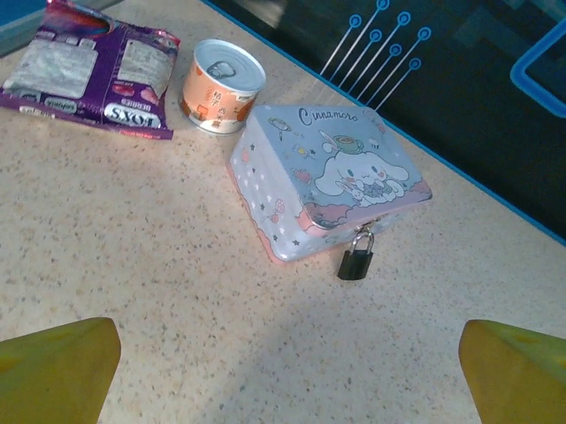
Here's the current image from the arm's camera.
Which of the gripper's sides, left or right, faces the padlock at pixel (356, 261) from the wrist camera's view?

right

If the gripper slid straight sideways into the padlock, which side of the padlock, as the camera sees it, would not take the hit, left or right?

right

